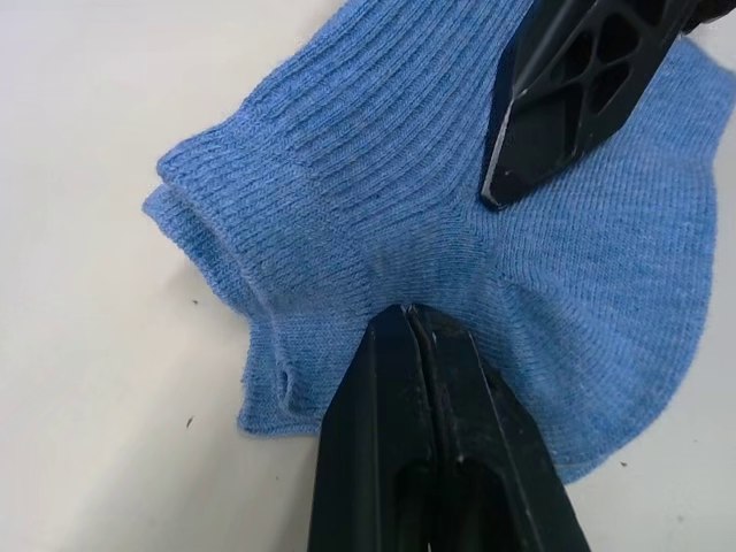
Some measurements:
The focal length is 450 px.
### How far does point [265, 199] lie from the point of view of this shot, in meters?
Measured from the camera, point [265, 199] is 0.078 m away.

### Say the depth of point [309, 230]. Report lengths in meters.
Along the camera's viewing axis, point [309, 230] is 0.084 m out.

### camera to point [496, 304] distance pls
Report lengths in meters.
The distance between the lens and point [496, 304] is 0.094 m.

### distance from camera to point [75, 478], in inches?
The estimated depth of point [75, 478] from the camera is 3.6 in.

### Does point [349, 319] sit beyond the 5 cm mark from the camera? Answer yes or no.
yes

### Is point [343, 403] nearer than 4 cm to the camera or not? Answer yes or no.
no

